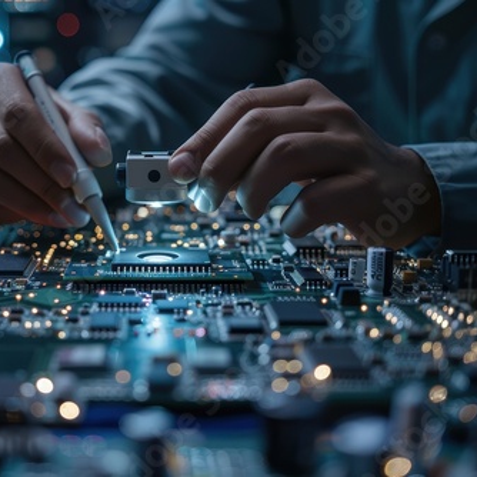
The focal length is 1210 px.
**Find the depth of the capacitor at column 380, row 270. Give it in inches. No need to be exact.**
Approximately 24 in.

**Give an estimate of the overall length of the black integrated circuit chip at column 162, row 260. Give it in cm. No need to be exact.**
Approximately 5 cm.

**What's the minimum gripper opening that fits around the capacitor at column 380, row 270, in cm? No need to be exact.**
1 cm, roughly.

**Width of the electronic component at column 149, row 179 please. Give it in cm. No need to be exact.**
It's about 4 cm across.

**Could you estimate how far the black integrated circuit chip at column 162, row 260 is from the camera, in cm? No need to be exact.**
Depth: 64 cm.

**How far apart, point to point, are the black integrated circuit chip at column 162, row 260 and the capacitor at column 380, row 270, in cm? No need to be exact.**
11 cm

